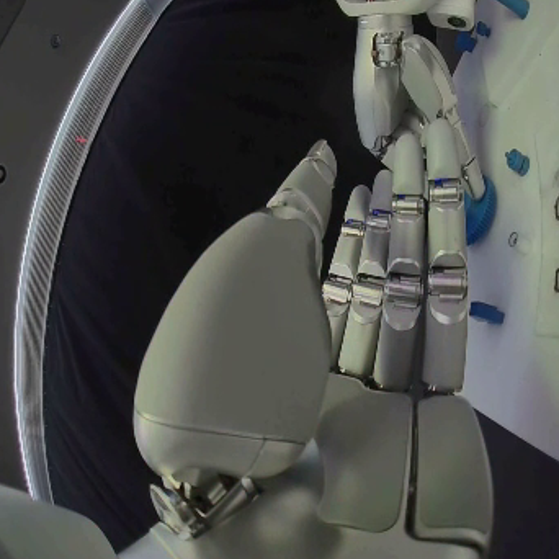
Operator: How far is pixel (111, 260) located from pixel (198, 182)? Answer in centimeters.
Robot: approx 46.4 cm
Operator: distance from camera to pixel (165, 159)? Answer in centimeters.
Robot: Estimated at 72.7 cm.
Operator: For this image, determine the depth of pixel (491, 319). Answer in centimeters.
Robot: Pixel (491, 319) sits about 11.8 cm away.
